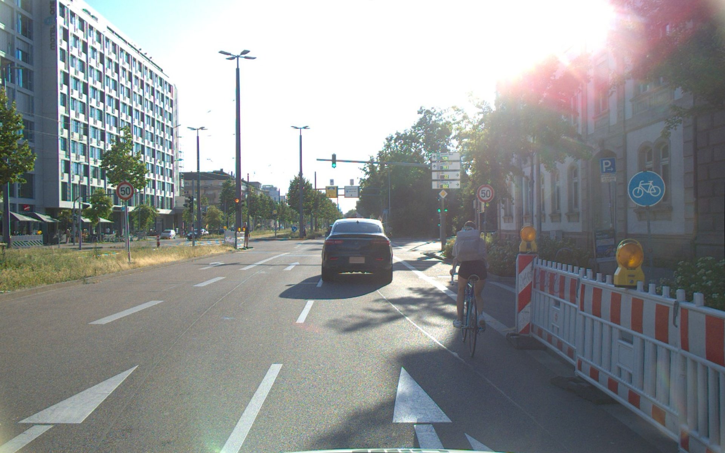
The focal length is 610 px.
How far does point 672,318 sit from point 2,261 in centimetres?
1654

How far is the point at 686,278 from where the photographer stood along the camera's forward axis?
9131 mm

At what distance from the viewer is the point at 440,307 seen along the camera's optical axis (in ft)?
38.8

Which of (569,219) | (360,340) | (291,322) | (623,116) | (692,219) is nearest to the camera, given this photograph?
(360,340)

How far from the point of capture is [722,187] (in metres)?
16.0

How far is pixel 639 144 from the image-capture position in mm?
20802

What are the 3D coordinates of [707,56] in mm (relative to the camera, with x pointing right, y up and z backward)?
(5065, 2365, -9121)

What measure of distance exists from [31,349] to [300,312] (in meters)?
4.52

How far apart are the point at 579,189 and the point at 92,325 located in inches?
868

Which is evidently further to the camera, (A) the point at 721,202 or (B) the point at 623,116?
(B) the point at 623,116

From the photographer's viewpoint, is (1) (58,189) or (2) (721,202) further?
(1) (58,189)

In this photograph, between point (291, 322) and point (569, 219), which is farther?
point (569, 219)

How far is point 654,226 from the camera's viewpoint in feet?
65.1

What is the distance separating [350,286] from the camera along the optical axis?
15787 mm

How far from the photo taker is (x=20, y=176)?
698 inches

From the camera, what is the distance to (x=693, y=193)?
17.4 meters

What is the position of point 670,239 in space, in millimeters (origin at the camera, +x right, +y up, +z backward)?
(9331, -503, -18829)

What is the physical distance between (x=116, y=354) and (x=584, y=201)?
72.9 feet

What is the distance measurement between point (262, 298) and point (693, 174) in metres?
12.6

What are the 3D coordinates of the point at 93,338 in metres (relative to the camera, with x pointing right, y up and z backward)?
(-3.71, -1.49, -8.21)

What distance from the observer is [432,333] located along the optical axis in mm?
8717

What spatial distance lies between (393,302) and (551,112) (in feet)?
29.2

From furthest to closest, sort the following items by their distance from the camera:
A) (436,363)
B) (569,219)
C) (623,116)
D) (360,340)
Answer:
(569,219) → (623,116) → (360,340) → (436,363)
